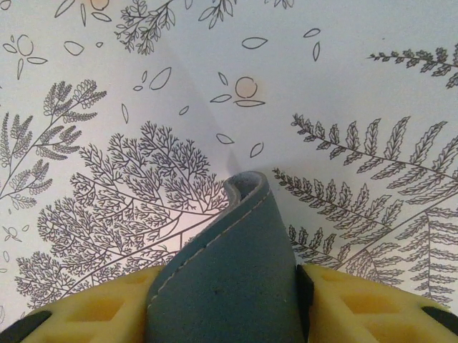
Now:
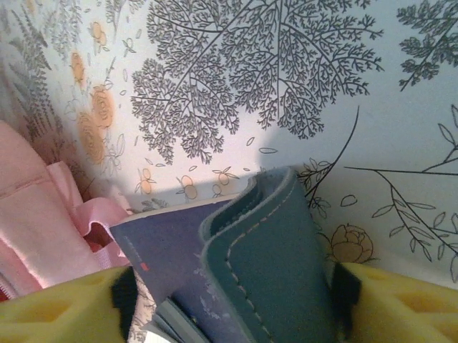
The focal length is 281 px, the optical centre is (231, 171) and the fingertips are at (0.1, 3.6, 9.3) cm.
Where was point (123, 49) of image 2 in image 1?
[4, 234]
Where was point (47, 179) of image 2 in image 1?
out of view
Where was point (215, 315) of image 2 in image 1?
out of view
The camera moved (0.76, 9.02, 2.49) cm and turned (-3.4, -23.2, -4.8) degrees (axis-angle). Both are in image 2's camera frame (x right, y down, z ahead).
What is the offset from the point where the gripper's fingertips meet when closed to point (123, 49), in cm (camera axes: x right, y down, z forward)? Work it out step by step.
Match in image 1: (4, 234)
Lens distortion: small
Corrected for the turn = (4, 234) rotated by (3.4, 23.2, 4.8) degrees = (150, 195)
Disparity in y = 195 - 49 = 146 px
Pixels from centre = 195 - 171 = 24 px
Depth = (focal length × move down - pixels from centre × move ahead) / disparity = (281 × 9.02 - 24 × 2.49) / 146 = (2534.62 - 59.76) / 146 = 2474.86 / 146 = 17.0 cm
Right of the camera = (x - centre x) × depth / focal length = (123 - 231) × 17.0 / 281 = -6.5 cm
Down from the camera = (y - centre y) × depth / focal length = (49 - 171) × 17.0 / 281 = -7.4 cm
From the fingertips = (right, down, depth) - fingertips = (-6.5, -7.4, 17.0) - (0.1, 3.6, 9.3) = (-6.6, -11.0, 7.7) cm
Would closing now pinch that exact spot? no
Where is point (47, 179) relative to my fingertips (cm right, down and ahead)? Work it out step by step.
Match in image 1: out of view, so can't triangulate
Estimated depth ≈ 22.8 cm
Right of the camera ≈ -15.1 cm
Down from the camera ≈ 0.6 cm
From the fingertips = (right, down, depth) - fingertips = (-15.1, 0.6, 22.8) - (0.1, 3.6, 9.3) = (-15.2, -3.0, 13.5) cm
Would closing now pinch that exact spot? no
